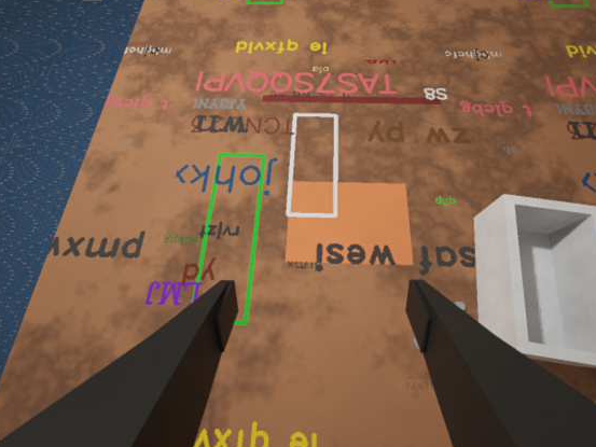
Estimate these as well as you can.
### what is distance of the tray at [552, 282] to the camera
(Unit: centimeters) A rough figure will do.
24 centimeters

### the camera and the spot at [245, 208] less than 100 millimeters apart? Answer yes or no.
no

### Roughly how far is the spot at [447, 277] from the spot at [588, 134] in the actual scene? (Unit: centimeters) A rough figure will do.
22 centimeters

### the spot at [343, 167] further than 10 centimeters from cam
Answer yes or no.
yes

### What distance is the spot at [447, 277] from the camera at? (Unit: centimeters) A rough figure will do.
25 centimeters

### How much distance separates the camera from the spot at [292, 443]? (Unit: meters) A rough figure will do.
0.22 meters

